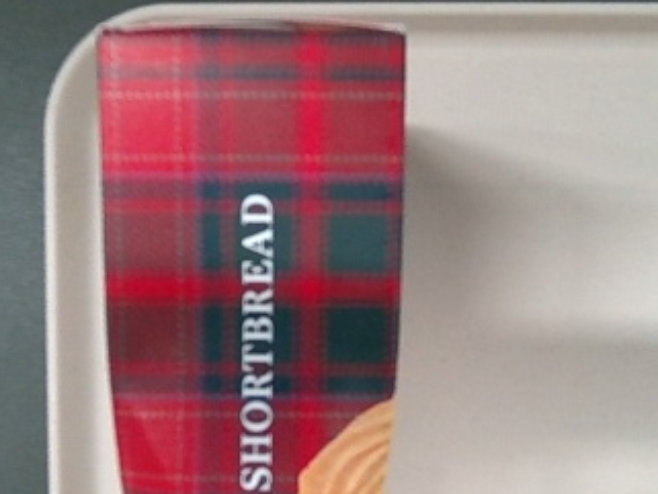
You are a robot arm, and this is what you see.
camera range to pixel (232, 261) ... 10.3 cm
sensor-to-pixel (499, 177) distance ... 22.5 cm
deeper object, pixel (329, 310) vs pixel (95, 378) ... pixel (95, 378)
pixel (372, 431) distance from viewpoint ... 10.6 cm
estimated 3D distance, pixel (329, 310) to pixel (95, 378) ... 14.3 cm
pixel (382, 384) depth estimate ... 10.6 cm
